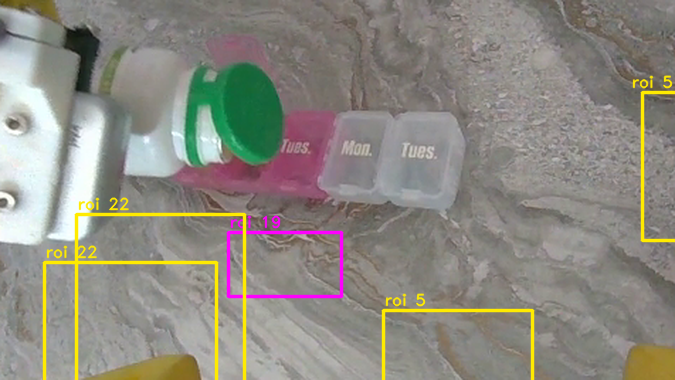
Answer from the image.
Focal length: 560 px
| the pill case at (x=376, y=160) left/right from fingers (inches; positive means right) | -0.5 |
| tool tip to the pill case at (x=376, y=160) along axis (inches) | 5.7 |
